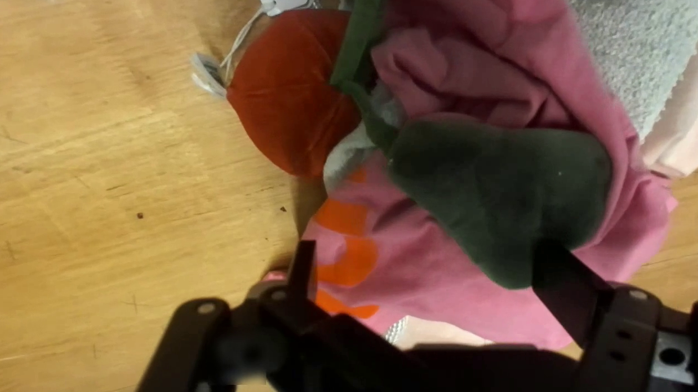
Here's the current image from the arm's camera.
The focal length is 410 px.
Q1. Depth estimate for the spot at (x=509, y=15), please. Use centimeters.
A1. The depth is 14.9 cm.

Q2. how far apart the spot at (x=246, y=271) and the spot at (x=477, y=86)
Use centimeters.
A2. It comes to 21.8 cm.

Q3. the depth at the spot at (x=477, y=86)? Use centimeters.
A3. It's roughly 15.6 cm from the lens.

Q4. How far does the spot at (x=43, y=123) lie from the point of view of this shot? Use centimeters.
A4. Estimated at 23.0 cm.

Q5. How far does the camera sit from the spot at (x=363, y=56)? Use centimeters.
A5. Somewhere near 16.7 cm.

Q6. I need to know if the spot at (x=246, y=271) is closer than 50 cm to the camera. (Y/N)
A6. Y

